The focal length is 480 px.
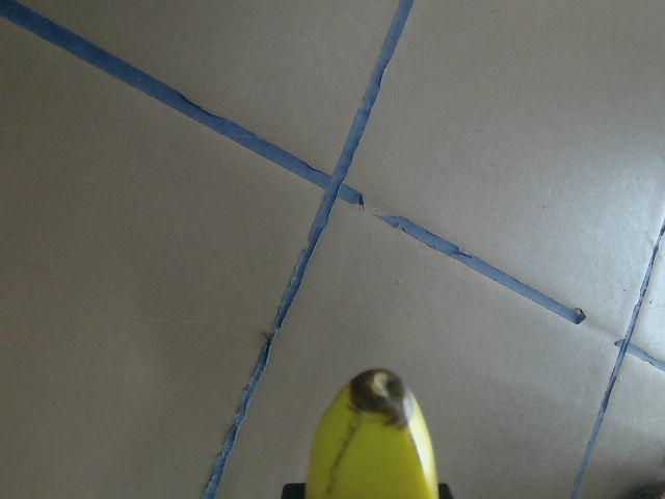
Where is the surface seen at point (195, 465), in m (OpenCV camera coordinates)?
(-0.087, 0.135, 0.306)

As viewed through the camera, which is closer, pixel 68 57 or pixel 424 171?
pixel 68 57

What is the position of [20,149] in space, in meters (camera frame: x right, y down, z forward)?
(-0.159, -0.052, 0.244)

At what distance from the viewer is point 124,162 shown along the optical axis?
10.53 inches

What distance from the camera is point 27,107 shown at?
0.24 m

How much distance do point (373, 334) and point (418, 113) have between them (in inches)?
6.57

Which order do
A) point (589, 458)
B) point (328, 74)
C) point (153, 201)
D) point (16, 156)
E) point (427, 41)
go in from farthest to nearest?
point (589, 458) > point (427, 41) > point (328, 74) > point (153, 201) > point (16, 156)

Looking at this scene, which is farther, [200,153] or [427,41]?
[427,41]

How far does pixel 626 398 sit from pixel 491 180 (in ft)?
1.05

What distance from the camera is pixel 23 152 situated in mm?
245

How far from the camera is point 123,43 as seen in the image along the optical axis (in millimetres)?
261

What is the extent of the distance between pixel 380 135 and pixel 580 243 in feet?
0.81

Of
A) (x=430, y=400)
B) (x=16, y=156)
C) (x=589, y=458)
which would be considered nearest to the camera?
(x=16, y=156)

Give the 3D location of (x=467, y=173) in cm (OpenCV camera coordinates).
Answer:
(10.7, -6.3, 38.7)

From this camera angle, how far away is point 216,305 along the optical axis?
30.2 cm

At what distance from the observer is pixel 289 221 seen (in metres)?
0.32

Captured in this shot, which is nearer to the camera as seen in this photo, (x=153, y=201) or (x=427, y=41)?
(x=153, y=201)

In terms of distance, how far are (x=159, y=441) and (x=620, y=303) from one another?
1.523 ft

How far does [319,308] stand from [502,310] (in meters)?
0.18

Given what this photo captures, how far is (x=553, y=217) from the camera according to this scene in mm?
441

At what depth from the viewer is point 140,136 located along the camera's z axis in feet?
0.89

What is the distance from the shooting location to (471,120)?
38.2 centimetres

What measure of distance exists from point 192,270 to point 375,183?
141 millimetres
